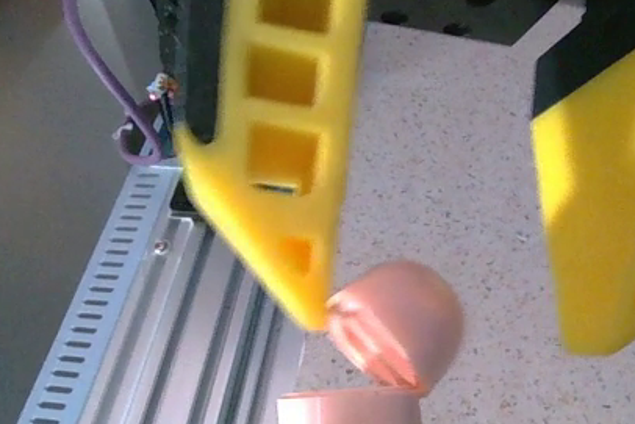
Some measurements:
- In this picture, how far from the camera is the part-open lid?
a) 5 in
b) 4 in
- b
